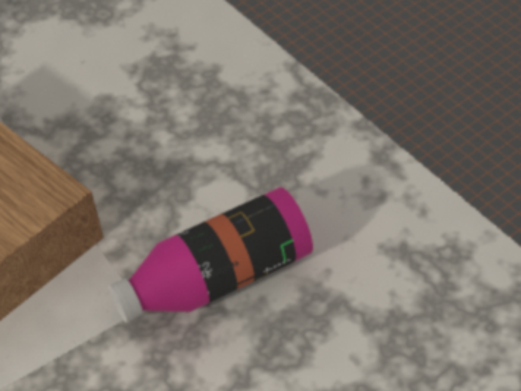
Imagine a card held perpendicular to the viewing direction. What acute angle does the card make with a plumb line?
51 deg
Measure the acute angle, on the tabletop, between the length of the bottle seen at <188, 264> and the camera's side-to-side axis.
29 deg
